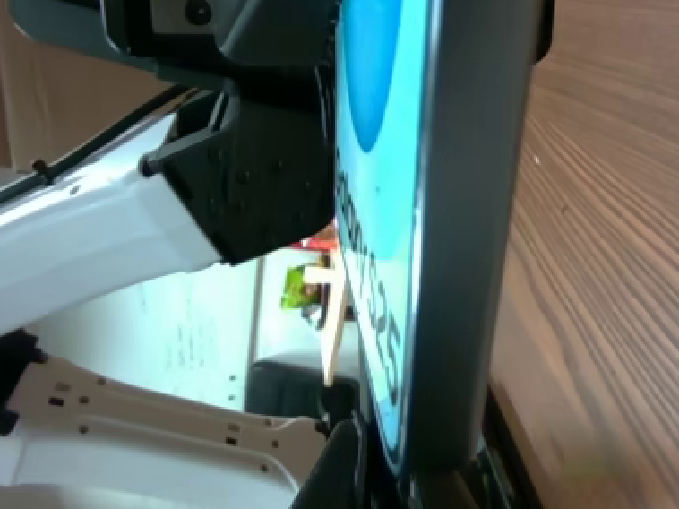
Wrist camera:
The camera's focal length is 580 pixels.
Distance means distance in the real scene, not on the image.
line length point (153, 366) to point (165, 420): 2435 millimetres
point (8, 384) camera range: 347 millimetres
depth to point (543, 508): 407 millimetres
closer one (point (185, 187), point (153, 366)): point (185, 187)
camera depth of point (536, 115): 466 millimetres
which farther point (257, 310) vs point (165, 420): point (257, 310)
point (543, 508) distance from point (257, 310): 2190 millimetres
